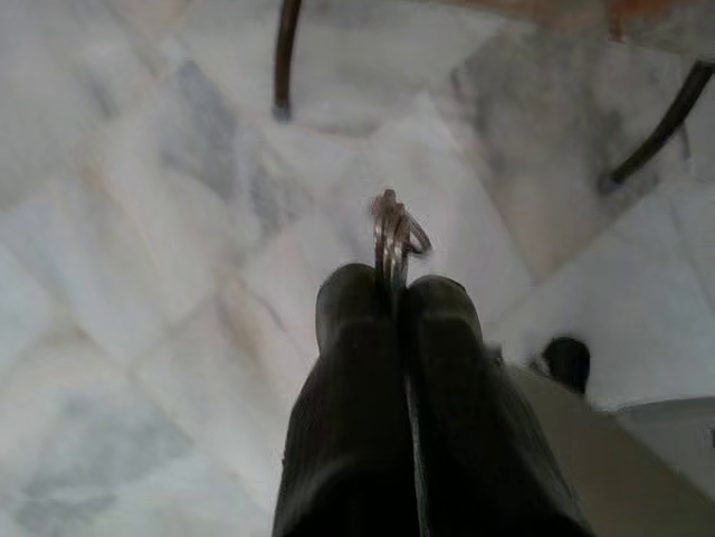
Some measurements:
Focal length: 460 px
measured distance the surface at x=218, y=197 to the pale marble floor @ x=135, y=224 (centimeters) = 12.0
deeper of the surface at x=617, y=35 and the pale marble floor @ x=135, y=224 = pale marble floor @ x=135, y=224
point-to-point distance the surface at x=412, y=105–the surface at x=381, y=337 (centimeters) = 60.8
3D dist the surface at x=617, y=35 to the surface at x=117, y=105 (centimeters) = 60.3
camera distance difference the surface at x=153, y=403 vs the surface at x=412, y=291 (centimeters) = 53.9
